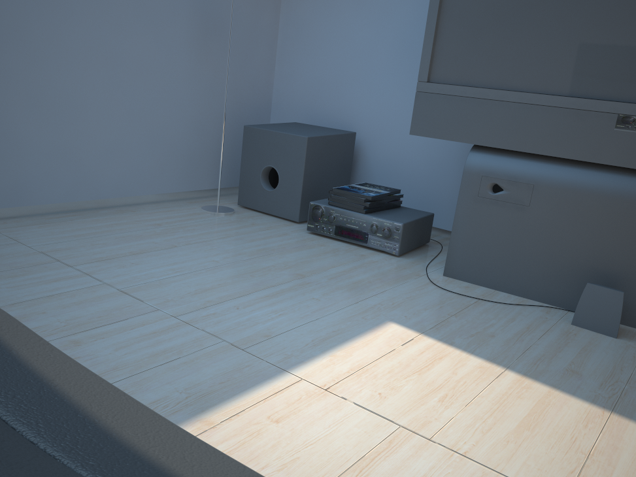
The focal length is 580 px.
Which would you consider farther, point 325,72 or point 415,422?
point 325,72

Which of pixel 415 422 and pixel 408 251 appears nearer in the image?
pixel 415 422

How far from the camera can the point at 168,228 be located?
2.38 metres

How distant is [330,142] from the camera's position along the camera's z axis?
2.76m

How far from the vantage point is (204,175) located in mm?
3032

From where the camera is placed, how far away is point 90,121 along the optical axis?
2.44 m

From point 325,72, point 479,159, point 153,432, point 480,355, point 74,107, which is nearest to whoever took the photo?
point 153,432

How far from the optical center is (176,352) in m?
1.34

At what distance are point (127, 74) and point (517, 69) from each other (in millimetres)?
1615

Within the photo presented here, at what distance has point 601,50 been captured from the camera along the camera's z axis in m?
1.84

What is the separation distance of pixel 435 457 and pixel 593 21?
4.89 ft

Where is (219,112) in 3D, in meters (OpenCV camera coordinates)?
(-0.51, -0.65, 3.01)

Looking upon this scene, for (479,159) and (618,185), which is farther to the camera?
(479,159)

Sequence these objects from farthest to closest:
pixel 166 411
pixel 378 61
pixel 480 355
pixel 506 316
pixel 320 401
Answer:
pixel 378 61, pixel 506 316, pixel 480 355, pixel 320 401, pixel 166 411

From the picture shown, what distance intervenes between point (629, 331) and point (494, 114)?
2.75ft

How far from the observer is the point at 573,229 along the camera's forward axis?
75.6 inches

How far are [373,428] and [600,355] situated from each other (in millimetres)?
835

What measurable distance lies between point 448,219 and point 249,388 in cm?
176

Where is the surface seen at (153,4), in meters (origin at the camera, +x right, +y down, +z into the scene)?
(-0.72, -1.03, 2.55)

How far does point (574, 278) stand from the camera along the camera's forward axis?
6.36ft

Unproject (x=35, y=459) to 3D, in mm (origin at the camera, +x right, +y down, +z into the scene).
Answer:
(-168, 131, 345)

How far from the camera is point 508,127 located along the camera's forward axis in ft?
6.60

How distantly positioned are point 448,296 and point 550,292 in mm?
356
